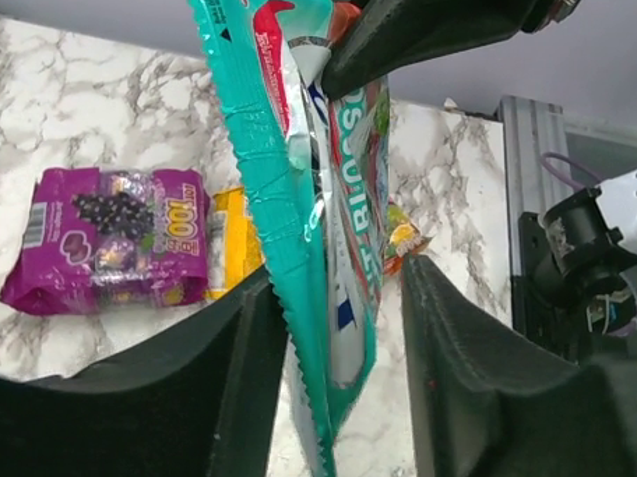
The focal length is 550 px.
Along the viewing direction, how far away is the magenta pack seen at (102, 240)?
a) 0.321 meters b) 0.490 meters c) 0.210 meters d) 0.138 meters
b
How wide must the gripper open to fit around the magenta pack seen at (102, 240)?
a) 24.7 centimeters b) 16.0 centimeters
b
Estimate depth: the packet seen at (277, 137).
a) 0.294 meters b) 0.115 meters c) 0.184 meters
b
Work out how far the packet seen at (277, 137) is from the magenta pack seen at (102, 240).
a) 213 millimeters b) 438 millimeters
b
